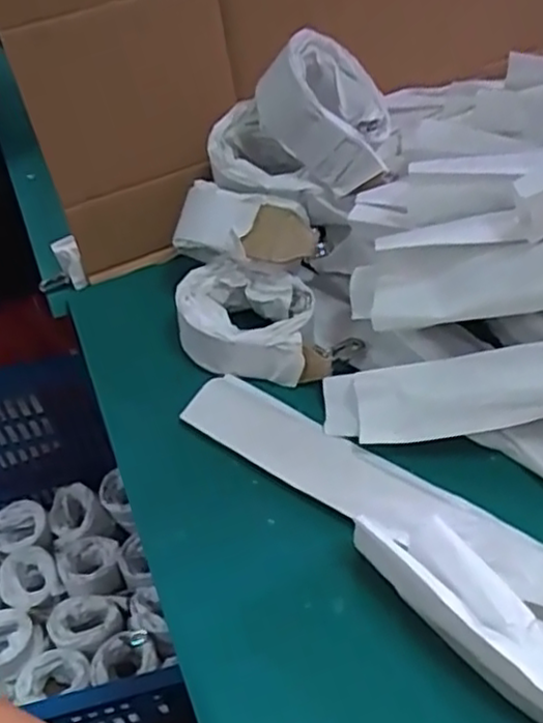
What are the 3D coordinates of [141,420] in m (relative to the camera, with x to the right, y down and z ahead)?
(-0.098, 0.045, 0.526)

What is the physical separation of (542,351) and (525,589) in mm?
151

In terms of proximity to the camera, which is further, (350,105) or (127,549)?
(127,549)

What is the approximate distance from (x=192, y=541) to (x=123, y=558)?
0.71 m

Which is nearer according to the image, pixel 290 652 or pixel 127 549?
pixel 290 652

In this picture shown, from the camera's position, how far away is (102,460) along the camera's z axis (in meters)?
1.20

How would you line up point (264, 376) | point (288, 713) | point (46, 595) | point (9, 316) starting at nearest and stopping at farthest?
point (288, 713) → point (264, 376) → point (9, 316) → point (46, 595)

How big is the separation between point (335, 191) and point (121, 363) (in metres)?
0.22

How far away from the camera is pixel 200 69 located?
673mm

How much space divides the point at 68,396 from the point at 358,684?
75.0 centimetres

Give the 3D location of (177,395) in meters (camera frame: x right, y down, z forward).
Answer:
(-0.071, 0.026, 0.528)

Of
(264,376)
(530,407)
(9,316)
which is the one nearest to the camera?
(530,407)

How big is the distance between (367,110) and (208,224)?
0.468ft

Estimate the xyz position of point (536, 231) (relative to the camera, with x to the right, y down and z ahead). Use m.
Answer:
(0.163, -0.079, 0.442)

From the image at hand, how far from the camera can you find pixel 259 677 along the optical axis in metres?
0.41

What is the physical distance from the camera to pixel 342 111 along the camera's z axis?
1.773ft

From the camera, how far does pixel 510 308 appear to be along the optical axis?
1.448 ft

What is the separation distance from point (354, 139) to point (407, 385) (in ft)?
0.58

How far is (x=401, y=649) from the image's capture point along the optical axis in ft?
1.33

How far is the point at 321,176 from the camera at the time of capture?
1.745 feet

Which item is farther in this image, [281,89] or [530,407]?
[281,89]

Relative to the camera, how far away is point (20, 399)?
1.04 metres

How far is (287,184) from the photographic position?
546mm
